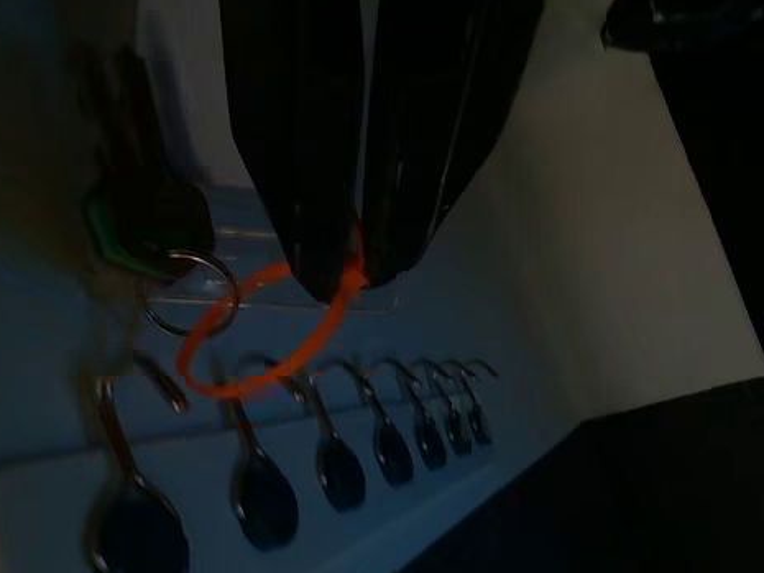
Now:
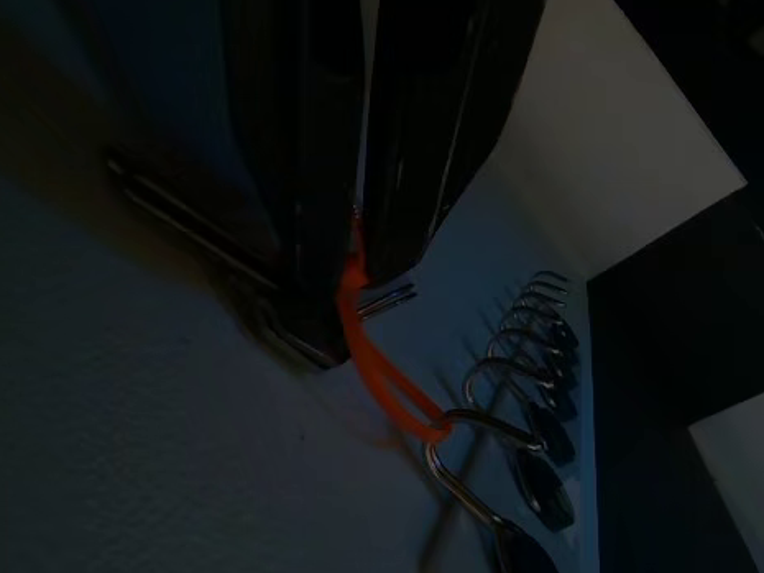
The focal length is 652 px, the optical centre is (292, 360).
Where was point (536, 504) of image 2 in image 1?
[241, 511]
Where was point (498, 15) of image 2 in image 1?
on the gripper
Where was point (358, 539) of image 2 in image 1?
out of view
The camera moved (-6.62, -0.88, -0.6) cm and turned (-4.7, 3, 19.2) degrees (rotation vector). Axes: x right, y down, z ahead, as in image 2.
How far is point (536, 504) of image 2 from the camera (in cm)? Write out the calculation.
Match in image 1: (241, 511)
Lens distortion: small
Corrected for the turn = (241, 511) rotated by (4.7, -3, -19.2) degrees = (251, 471)
Parallax in x = 251 - 536 = -285 px
Pixels from centre = 251 - 292 = -41 px
Depth = (focal length × move right - pixels from centre × move ahead) / parallax = (652 × (-6.62) - (-41) × (-0.6)) / (-285) = (-4316.24 - 24.6) / (-285) = -4340.84 / (-285) = 15.2 cm
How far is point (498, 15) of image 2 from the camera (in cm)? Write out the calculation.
Match in image 1: it moves with the camera, so can't triangulate
Estimated depth ≈ 6.1 cm
